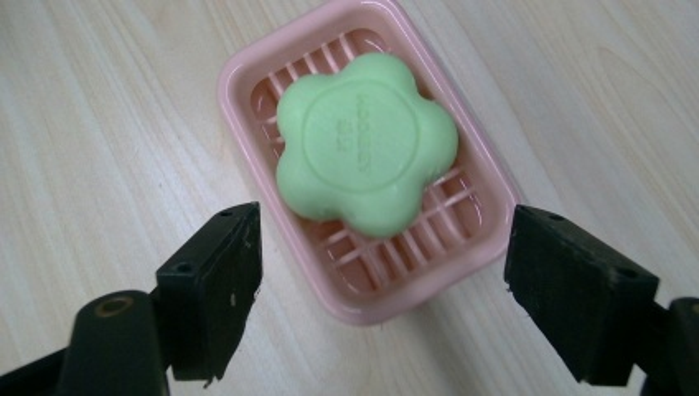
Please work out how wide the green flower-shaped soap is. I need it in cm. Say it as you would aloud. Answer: Six centimetres
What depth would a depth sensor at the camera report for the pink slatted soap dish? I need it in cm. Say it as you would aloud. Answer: Fifteen centimetres
